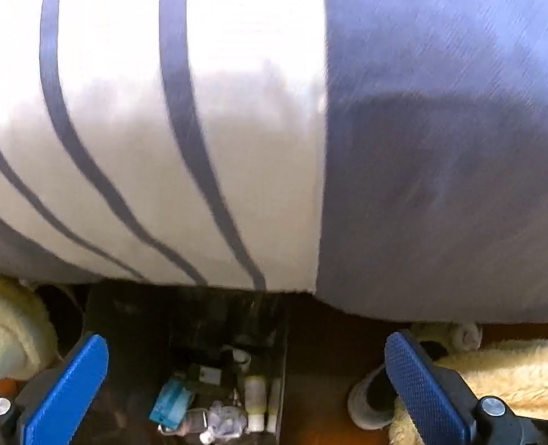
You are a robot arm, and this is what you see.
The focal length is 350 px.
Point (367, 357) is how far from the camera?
46.4 centimetres.

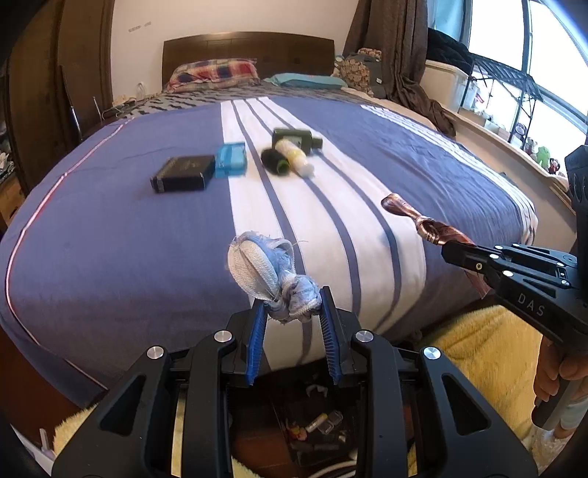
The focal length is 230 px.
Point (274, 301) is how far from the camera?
10.2 centimetres.

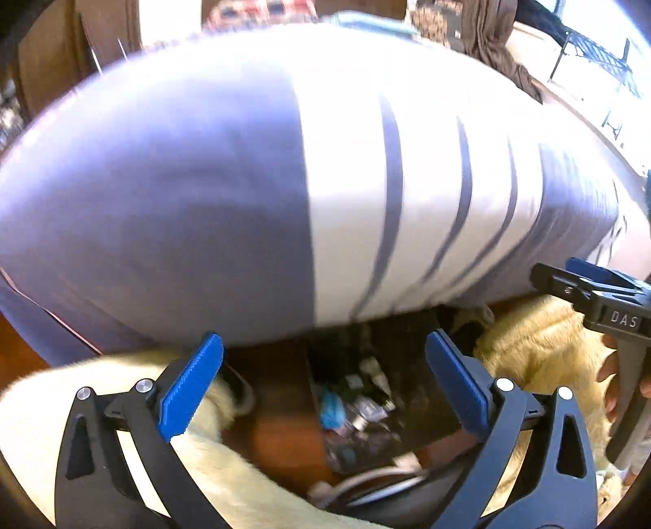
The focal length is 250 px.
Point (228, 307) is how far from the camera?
18.4 centimetres.

